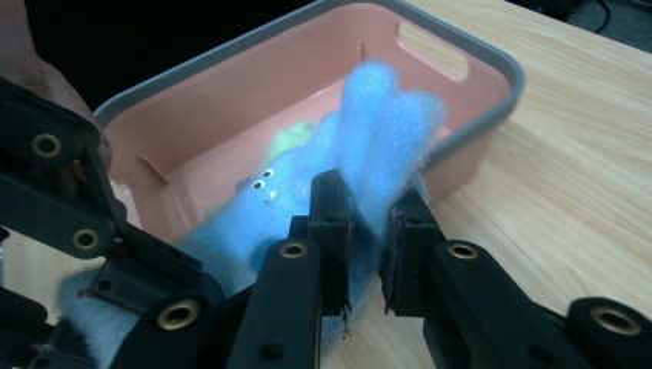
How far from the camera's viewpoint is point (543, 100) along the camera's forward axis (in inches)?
12.16

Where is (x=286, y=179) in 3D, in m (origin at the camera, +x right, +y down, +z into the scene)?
(-0.013, -0.002, 0.109)

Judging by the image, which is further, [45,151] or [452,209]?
[452,209]

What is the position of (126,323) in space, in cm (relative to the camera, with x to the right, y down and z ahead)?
(-5.6, 3.9, 9.3)

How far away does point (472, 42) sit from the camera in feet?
0.759

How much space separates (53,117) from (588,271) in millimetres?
283

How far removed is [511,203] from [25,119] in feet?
0.908

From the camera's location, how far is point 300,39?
0.307m

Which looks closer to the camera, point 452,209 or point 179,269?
point 179,269

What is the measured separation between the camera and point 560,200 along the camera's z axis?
249 mm

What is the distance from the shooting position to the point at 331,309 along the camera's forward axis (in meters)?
0.074

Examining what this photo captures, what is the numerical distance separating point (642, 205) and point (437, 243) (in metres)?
0.262

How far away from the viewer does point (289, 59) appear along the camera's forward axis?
12.40 inches

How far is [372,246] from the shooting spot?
3.33 inches

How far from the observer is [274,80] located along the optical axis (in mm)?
320

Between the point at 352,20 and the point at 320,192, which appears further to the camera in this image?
the point at 352,20

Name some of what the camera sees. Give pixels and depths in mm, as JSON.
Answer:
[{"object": "pink bin", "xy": [492, 69], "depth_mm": 226}]

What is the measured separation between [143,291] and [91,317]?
0.084ft
